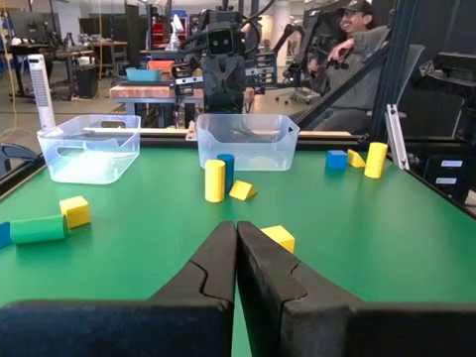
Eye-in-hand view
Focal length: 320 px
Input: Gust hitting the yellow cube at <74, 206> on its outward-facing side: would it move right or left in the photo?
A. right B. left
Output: A. right
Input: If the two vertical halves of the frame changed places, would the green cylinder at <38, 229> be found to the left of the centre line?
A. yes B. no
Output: B. no
